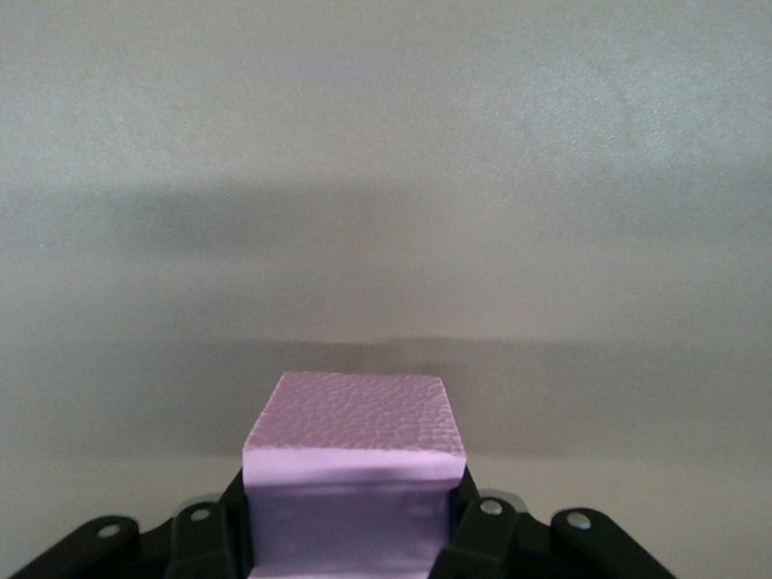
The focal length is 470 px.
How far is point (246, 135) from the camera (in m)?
0.210
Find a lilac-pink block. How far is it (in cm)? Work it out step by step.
Position in the image: (355, 457)
Edges: (244, 474), (462, 474)
Apparent size = 462 - 244 = 218 px
Actual size ≈ 5.8 cm
Depth = focal length × actual size / apparent size = 470 × 5.8 / 218 = 12.5 cm
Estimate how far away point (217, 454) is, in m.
0.254
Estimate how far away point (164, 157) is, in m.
0.215
